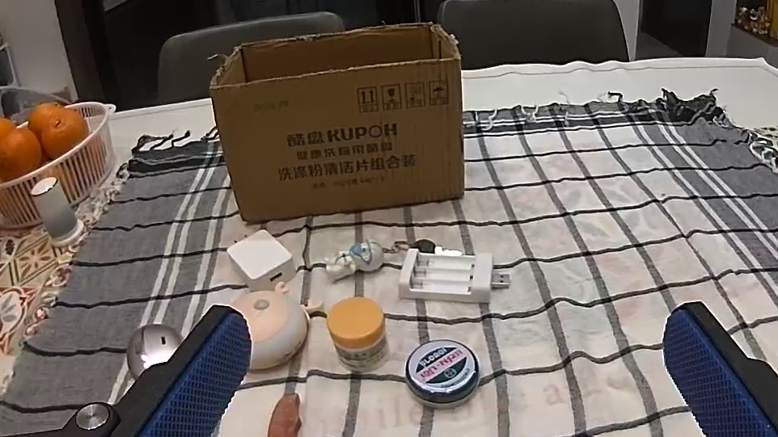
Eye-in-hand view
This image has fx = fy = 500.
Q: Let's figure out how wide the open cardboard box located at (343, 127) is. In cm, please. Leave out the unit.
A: 23.0
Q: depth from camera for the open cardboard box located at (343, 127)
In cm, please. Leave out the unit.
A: 44.7
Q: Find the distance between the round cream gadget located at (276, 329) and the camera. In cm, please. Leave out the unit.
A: 33.0
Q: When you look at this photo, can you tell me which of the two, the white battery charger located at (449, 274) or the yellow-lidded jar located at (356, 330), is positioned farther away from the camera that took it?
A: white battery charger
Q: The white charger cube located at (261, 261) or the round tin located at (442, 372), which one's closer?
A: round tin
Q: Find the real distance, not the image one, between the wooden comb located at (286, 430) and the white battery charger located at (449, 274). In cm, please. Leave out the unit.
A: 18.9
